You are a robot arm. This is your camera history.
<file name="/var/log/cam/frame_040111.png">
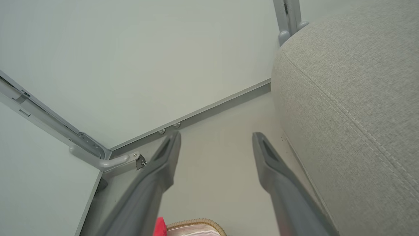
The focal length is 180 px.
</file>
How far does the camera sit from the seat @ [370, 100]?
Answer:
The seat @ [370, 100] sits about 204 millimeters away.
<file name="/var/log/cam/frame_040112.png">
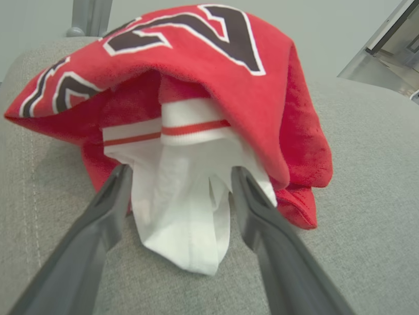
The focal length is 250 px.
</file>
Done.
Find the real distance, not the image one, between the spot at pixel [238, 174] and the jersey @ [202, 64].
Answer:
46 millimeters or so.
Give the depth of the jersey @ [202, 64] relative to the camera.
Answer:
The depth is 103 millimeters.
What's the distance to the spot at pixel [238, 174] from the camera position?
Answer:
Approximately 103 millimeters.
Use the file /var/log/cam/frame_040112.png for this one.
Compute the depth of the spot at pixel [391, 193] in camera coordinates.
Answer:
Around 326 millimeters.
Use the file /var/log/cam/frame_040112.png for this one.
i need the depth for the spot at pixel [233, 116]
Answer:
Roughly 105 millimeters.
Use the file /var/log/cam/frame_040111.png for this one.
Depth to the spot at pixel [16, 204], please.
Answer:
Roughly 510 millimeters.
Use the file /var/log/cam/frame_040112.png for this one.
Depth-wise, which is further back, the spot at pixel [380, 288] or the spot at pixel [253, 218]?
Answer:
Farther: the spot at pixel [380, 288]
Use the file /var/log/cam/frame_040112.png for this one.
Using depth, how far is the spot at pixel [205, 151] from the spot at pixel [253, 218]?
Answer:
About 45 millimeters, straight-line.
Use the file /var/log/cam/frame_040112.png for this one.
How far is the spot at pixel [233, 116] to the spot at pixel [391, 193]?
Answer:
Around 305 millimeters, point to point.
